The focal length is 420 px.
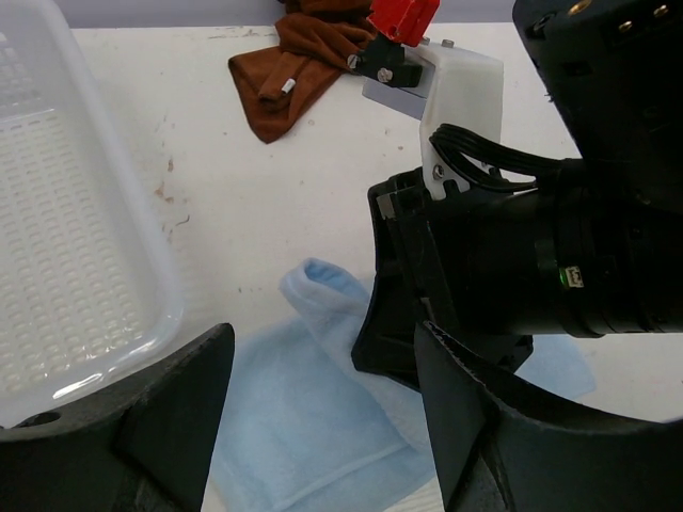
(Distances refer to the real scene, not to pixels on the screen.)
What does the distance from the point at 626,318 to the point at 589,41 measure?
0.09 metres

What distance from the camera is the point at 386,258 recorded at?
0.19 metres

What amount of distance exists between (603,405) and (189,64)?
22.88 inches

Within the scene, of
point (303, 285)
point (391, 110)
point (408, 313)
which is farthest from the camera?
point (391, 110)

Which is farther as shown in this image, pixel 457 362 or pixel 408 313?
pixel 408 313

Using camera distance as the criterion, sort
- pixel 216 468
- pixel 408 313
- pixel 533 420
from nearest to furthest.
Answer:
1. pixel 533 420
2. pixel 408 313
3. pixel 216 468

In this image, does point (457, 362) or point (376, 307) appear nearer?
point (457, 362)

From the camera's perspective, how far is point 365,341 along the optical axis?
225 mm

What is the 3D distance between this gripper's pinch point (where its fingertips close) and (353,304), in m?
0.10

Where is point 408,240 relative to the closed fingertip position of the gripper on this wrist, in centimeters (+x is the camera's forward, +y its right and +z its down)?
(1.3, 3.1, -3.2)

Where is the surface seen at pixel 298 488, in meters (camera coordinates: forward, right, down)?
(0.328, -0.040, 0.182)

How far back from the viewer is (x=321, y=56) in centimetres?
49.4

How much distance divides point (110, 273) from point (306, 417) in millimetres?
216

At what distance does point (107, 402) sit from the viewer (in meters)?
0.08

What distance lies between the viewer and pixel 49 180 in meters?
0.39

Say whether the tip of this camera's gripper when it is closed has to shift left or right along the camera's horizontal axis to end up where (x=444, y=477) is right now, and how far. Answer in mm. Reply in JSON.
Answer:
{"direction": "right", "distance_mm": 34}

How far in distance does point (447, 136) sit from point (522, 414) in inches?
4.43

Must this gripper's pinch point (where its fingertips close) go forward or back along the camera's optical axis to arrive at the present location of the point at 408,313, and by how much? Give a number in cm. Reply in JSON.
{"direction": "forward", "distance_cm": 5.2}

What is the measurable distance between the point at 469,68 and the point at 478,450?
0.453 feet

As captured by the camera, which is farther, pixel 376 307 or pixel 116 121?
pixel 116 121

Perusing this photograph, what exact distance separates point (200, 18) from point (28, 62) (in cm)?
20.4

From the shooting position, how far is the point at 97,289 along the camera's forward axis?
0.36 meters

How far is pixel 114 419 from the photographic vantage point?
7.1 centimetres

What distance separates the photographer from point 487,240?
15.2 centimetres

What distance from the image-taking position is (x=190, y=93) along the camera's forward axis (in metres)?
0.47

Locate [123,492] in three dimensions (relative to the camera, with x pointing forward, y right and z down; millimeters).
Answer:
(72, -39, 41)

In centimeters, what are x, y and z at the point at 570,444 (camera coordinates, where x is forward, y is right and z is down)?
(5.0, 2.7, 2.3)
